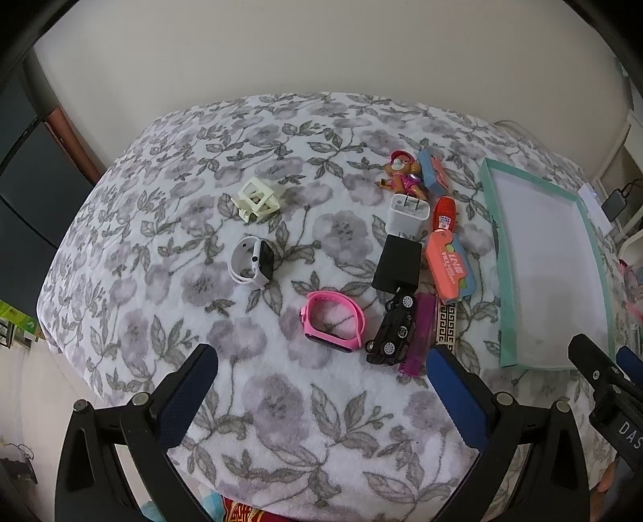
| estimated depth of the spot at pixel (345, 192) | 11.9 inches |
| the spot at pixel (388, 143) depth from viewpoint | 13.3 inches |
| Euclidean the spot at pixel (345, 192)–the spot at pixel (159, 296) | 10.8 inches |
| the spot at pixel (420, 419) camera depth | 7.2 inches |
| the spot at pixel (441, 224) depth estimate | 9.8 inches |
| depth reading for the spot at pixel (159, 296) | 10.4 inches |
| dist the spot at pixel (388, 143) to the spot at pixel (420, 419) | 14.6 inches |
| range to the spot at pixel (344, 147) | 13.5 inches |
